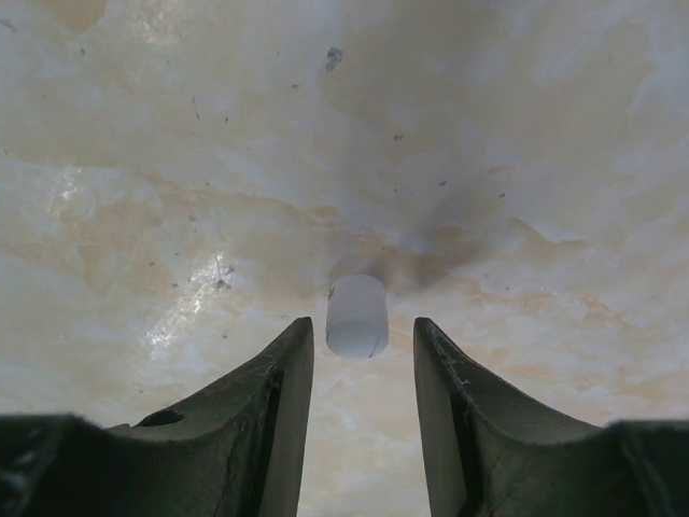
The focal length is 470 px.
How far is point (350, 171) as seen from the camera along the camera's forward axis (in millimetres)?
131

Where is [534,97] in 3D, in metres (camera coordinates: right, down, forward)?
(0.048, -0.041, 0.115)

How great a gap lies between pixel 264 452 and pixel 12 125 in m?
0.110

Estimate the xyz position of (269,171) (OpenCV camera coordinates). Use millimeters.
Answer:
(-21, -24, 132)

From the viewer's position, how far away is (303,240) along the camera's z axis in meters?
0.147

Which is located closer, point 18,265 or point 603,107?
point 603,107

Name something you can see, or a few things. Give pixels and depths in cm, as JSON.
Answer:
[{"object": "small white cap", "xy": [357, 316], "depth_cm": 13.6}]

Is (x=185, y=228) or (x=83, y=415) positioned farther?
(x=83, y=415)

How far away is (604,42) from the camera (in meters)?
0.106

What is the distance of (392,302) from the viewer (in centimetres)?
16.4

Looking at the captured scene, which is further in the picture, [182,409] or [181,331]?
[181,331]

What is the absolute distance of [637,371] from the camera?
187 mm

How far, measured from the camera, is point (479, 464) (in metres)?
0.059

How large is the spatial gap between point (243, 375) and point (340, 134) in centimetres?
6.6

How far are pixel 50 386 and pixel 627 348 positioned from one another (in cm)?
23.7

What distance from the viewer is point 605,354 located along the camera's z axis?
0.180 m

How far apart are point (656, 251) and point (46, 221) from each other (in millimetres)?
192

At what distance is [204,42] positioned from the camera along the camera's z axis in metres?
0.110
